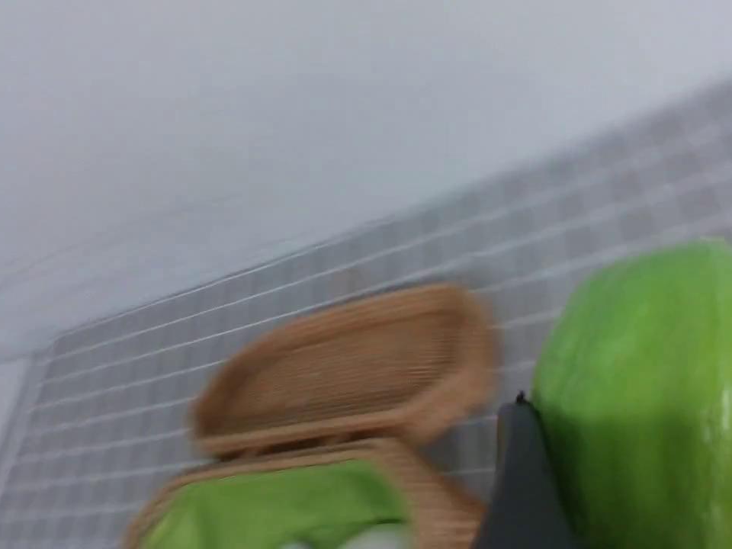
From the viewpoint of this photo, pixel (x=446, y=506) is 0.379 meters away.
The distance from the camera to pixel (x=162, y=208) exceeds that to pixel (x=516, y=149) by 0.103 meters.
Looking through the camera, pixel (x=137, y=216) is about 0.717 meters away.
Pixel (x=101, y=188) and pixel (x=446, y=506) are 0.475 meters apart.
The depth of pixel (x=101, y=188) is 0.685 meters.
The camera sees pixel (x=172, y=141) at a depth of 0.622 meters.
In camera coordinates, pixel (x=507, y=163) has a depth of 0.617 meters.
